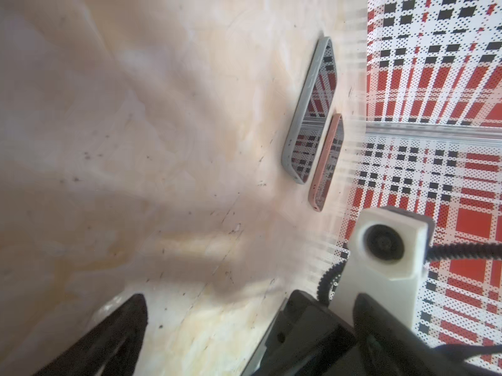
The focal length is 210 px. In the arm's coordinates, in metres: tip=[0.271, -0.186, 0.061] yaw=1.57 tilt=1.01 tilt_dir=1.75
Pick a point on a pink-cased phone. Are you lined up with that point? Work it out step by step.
Pink-cased phone: at (334, 140)
Where the gripper would land if it went straight down: (170, 264)
Error right in the image ≈ 0.304 m
Error up in the image ≈ 0.037 m
Image right, in the arm's axes = (cos(yaw), sin(yaw)) = (cos(1.57), sin(1.57)) = (0.001, 1.000)
Image up, in the arm's axes = (-sin(yaw), cos(yaw)) = (-1.000, 0.001)
Move = error right * image right + error up * image up = 0.304 * (0.001, 1.000) + 0.037 * (-1.000, 0.001) = (-0.037, 0.304) m
New position = tip + move = (0.271, -0.186) + (-0.037, 0.304) = (0.234, 0.118) m
Length of the move = sqrt((-0.037)^2 + 0.304^2) = 0.306 m
Lined up (within 0.02 m)? 0.306 >= 0.02, so no
